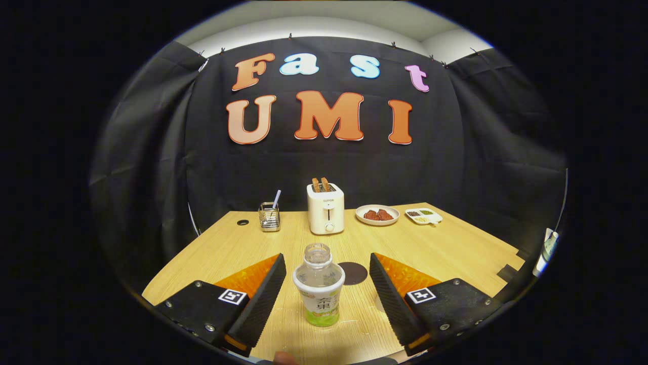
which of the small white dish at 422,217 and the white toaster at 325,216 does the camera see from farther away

The small white dish.

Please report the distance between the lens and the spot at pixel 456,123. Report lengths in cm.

82.9 cm.

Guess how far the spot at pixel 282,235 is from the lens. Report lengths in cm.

50.9 cm.

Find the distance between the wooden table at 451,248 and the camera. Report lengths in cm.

38.1 cm.

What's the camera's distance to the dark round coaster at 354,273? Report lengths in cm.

34.5 cm.

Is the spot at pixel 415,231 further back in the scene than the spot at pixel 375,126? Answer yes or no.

No.

